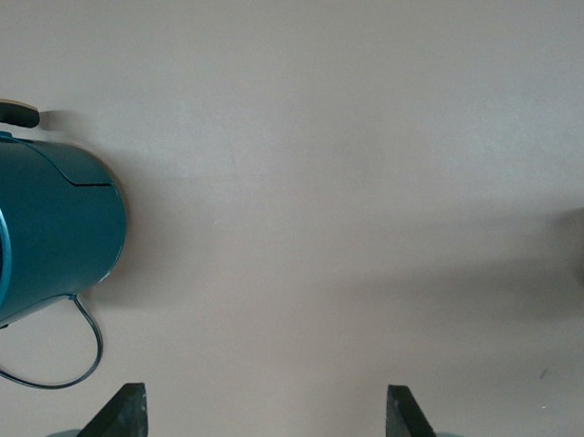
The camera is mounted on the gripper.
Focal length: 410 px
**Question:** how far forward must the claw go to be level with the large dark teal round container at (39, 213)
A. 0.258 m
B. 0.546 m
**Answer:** A

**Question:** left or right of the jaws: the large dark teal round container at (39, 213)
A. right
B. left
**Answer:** B

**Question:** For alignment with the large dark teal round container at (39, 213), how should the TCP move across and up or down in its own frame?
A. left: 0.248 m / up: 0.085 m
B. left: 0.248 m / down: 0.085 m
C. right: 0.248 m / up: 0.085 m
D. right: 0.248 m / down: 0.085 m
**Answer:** A

